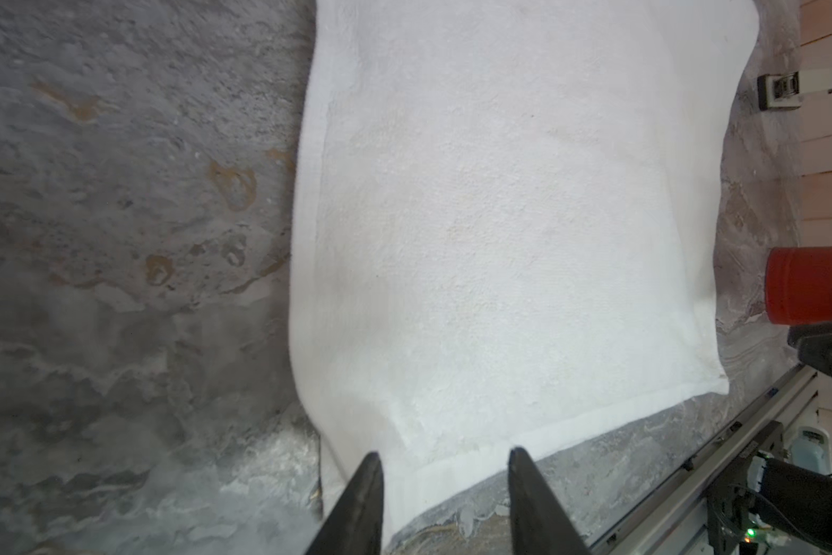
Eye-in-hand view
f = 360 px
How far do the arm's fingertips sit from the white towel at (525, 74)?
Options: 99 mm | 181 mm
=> 181 mm
